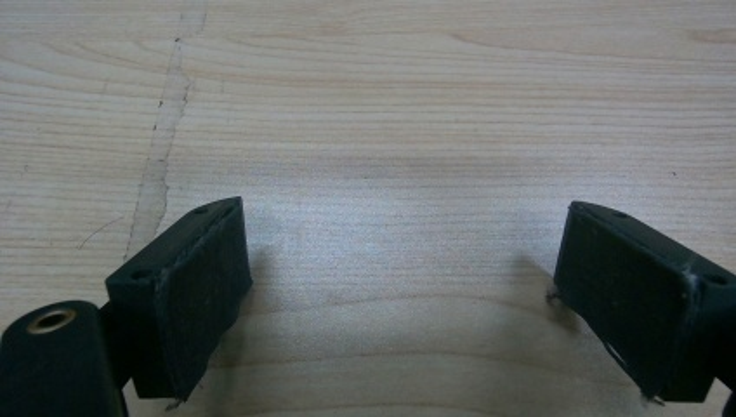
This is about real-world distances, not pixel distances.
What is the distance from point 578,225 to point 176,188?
0.120 meters

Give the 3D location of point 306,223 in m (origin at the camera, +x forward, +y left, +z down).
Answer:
(0.122, 0.020, 0.005)

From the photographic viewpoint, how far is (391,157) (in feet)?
0.426

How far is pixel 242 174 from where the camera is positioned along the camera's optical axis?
127 mm

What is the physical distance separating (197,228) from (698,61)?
19.5cm

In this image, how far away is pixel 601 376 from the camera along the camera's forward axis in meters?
0.105

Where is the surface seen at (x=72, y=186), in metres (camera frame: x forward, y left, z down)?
(0.126, 0.100, -0.007)

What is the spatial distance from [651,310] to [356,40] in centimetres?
13.2

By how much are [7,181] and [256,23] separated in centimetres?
10.6

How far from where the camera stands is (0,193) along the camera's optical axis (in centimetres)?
12.5

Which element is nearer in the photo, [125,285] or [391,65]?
[125,285]

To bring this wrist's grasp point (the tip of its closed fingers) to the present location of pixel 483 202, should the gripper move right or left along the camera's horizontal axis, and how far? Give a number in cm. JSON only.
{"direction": "right", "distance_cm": 2.8}

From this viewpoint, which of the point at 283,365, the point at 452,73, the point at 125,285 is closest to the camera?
the point at 125,285

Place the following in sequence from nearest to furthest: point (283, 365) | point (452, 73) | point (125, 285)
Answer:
point (125, 285)
point (283, 365)
point (452, 73)

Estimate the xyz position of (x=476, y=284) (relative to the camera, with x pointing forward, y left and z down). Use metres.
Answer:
(0.113, -0.033, 0.023)

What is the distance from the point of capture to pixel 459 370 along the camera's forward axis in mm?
105

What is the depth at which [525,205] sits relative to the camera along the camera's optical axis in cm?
12.3

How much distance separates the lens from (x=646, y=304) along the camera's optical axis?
0.068m

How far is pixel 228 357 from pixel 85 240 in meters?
0.060

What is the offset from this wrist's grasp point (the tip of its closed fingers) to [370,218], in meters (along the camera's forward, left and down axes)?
(0.009, 0.009, -0.004)

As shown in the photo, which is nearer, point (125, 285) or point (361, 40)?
point (125, 285)

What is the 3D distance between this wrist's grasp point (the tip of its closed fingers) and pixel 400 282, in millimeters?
15

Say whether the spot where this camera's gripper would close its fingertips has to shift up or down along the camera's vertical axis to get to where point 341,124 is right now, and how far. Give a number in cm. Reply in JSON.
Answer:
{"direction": "up", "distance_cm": 3.8}

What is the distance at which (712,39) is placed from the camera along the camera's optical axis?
0.156 m

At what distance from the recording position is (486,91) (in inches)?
5.68

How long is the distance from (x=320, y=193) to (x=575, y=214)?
0.075 meters

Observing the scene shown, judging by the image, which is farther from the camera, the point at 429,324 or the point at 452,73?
the point at 452,73
